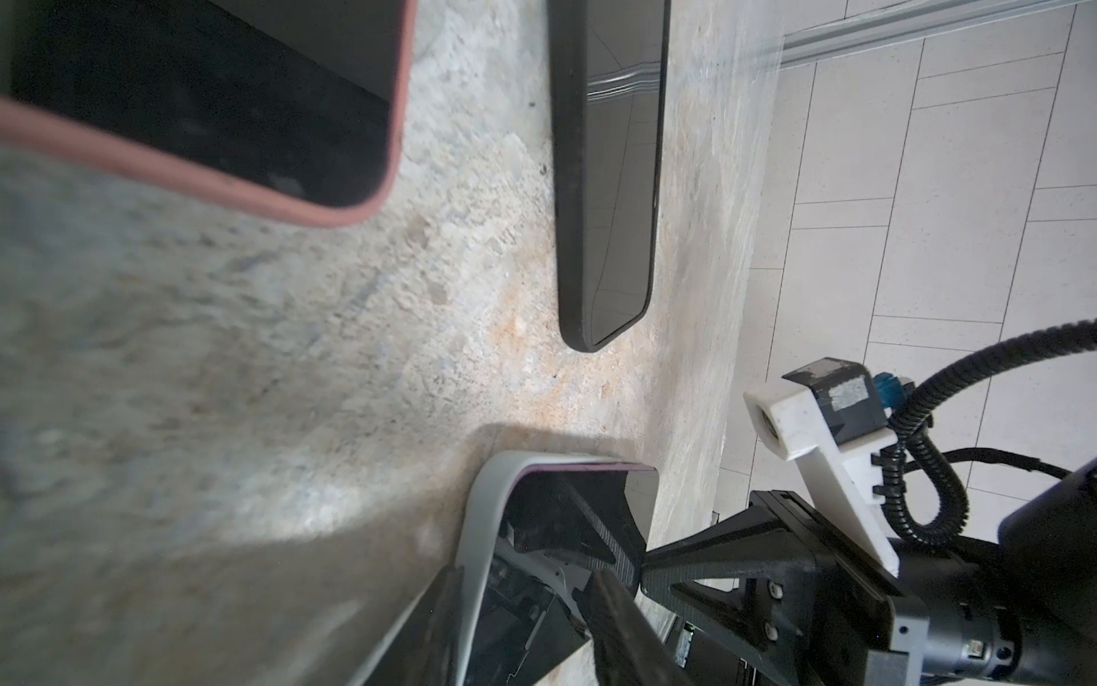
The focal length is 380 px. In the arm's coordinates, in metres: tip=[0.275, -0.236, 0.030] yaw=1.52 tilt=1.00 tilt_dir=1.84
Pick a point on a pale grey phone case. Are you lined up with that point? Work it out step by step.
Pale grey phone case: pixel (483, 510)
Where the gripper would land if it went straight down: (486, 567)
Offset right in the image ~ 0.004 m
Offset up in the image ~ 0.011 m
Image right, in the arm's axes = (cos(yaw), sin(yaw)) = (cos(1.52), sin(1.52)) = (0.051, 0.999)
Image up, in the arm's axes = (-sin(yaw), cos(yaw)) = (-0.999, 0.051)
Move = offset right * image right + offset up * image up = 0.004 * (0.051, 0.999) + 0.011 * (-0.999, 0.051) = (-0.011, 0.005) m
New position = tip + move = (0.275, -0.236) + (-0.011, 0.005) = (0.264, -0.231) m
Length of the move = sqrt((-0.011)**2 + 0.005**2) = 0.012 m
Lined up (within 0.02 m)? 0.012 < 0.02, so yes
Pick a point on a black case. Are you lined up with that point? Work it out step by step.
Black case: pixel (612, 166)
Where the gripper would land if it went straight down: (486, 567)
Offset right in the image ~ 0.066 m
Offset up in the image ~ 0.104 m
Image right, in the arm's axes = (cos(yaw), sin(yaw)) = (cos(1.52), sin(1.52)) = (0.051, 0.999)
Image up, in the arm's axes = (-sin(yaw), cos(yaw)) = (-0.999, 0.051)
Move = offset right * image right + offset up * image up = 0.066 * (0.051, 0.999) + 0.104 * (-0.999, 0.051) = (-0.101, 0.071) m
New position = tip + move = (0.275, -0.236) + (-0.101, 0.071) = (0.174, -0.165) m
Length of the move = sqrt((-0.101)**2 + 0.071**2) = 0.123 m
Lined up (within 0.02 m)? 0.123 >= 0.02, so no
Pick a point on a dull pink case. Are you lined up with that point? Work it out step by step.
Dull pink case: pixel (207, 107)
Where the gripper would land if it went straight down: (486, 567)
Offset right in the image ~ -0.047 m
Offset up in the image ~ 0.087 m
Image right, in the arm's axes = (cos(yaw), sin(yaw)) = (cos(1.52), sin(1.52)) = (0.051, 0.999)
Image up, in the arm's axes = (-sin(yaw), cos(yaw)) = (-0.999, 0.051)
Move = offset right * image right + offset up * image up = -0.047 * (0.051, 0.999) + 0.087 * (-0.999, 0.051) = (-0.089, -0.043) m
New position = tip + move = (0.275, -0.236) + (-0.089, -0.043) = (0.186, -0.279) m
Length of the move = sqrt((-0.089)**2 + (-0.043)**2) = 0.099 m
Lined up (within 0.02 m)? 0.099 >= 0.02, so no
